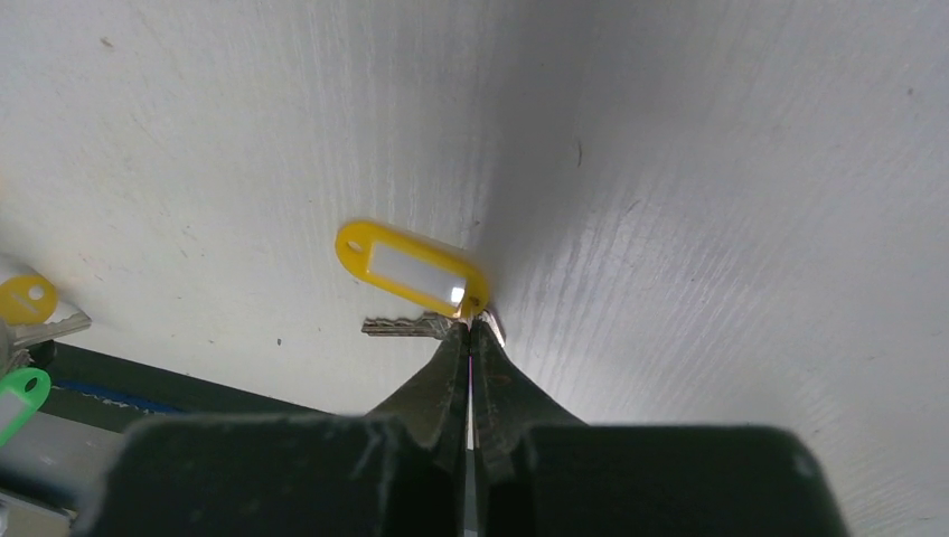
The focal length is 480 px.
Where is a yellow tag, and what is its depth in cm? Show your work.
Pixel: (28, 291)
Edges: (27, 276), (29, 324)
Size in the image = sqrt((29 - 27)^2 + (324 - 276)^2) = 48 px
True size: about 2.0 cm
Distance from the camera = focal length * true size / size in the image = 480 * 2.0 / 48 = 20.0 cm
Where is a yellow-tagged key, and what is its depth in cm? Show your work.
Pixel: (400, 262)
Edges: (338, 233), (487, 299)
Size in the image = sqrt((487 - 338)^2 + (299 - 233)^2) = 163 px
True size: about 4.9 cm
Distance from the camera = focal length * true size / size in the image = 480 * 4.9 / 163 = 14.4 cm
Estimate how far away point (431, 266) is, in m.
0.141
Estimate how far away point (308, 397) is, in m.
0.231
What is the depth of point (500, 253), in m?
0.133
